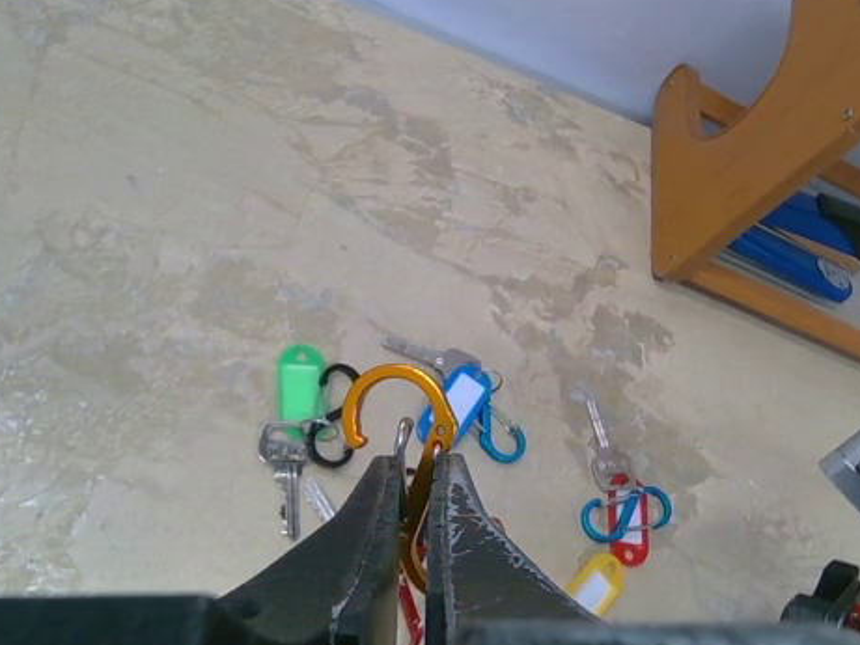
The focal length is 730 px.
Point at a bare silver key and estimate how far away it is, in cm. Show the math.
Location: (278, 448)
Edge pixels: (283, 424), (283, 534)
Span in the image = 534 - 424 = 110 px
Actual span ~ 4.8 cm
Distance from the camera = focal length * actual span / span in the image = 730 * 4.8 / 110 = 31.9 cm
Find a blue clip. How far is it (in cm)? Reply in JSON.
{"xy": [627, 502], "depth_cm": 37.8}
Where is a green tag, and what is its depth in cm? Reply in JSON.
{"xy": [299, 364], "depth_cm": 34.0}
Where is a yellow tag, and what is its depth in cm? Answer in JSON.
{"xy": [597, 582], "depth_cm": 35.3}
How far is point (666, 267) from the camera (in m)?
0.458
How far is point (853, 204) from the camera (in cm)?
48.8
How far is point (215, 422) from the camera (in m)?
0.315
